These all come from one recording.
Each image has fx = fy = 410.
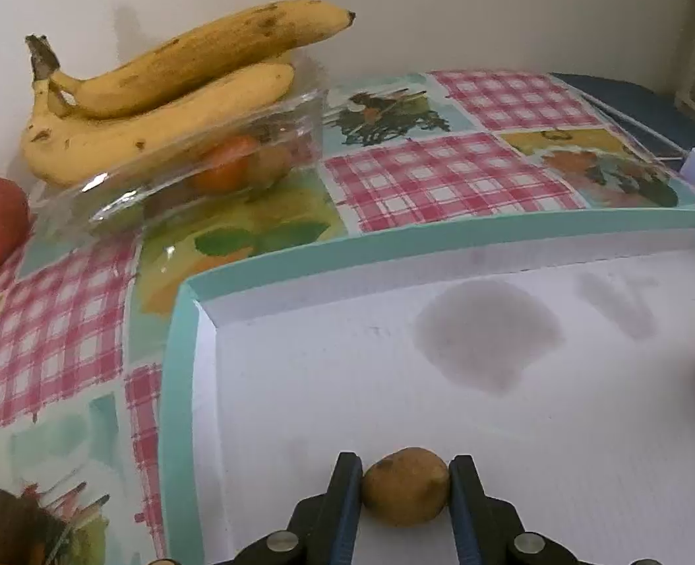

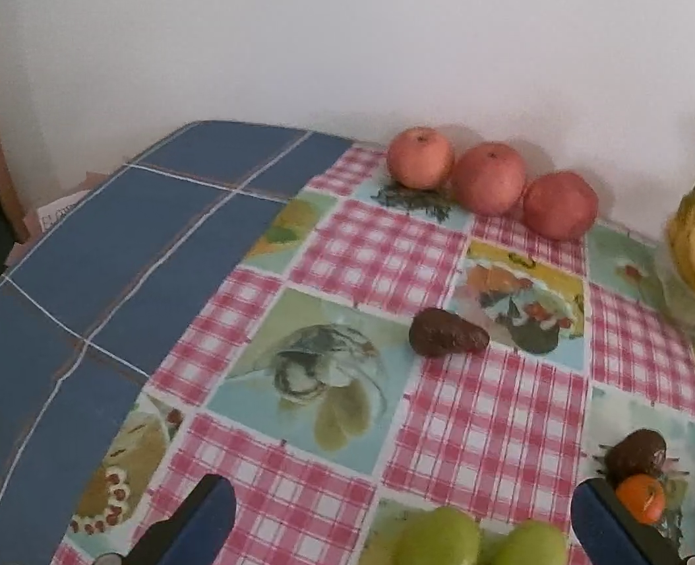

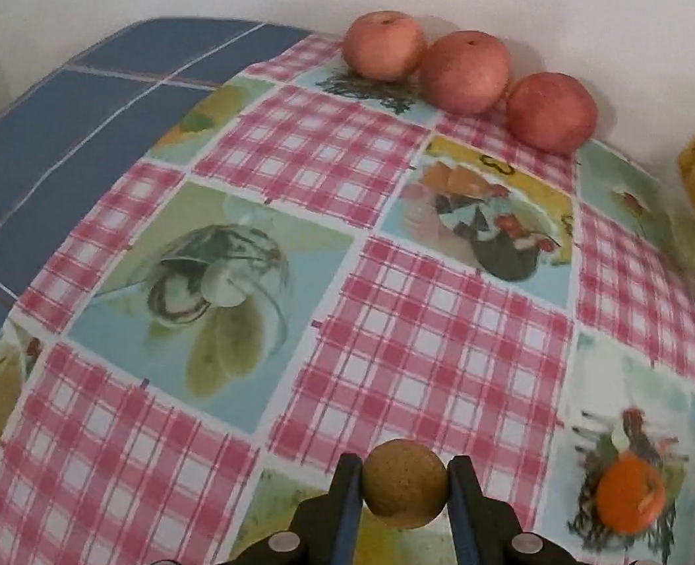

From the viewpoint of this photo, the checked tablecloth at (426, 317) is 19.4 cm away.
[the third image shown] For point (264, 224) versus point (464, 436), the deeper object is point (264, 224).
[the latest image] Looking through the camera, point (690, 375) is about 18.7 cm away.
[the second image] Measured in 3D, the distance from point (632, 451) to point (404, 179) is 32.9 cm.
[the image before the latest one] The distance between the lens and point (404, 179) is 41.4 cm.
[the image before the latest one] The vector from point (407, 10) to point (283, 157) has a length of 23.0 cm.
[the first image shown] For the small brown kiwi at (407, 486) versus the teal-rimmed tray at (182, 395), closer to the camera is the small brown kiwi.
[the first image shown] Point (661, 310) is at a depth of 15.2 cm.
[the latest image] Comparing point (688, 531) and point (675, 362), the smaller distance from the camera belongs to point (688, 531).
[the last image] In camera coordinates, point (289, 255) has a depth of 20.8 cm.
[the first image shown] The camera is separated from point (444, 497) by 10.0 cm.
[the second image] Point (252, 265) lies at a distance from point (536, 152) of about 33.9 cm.
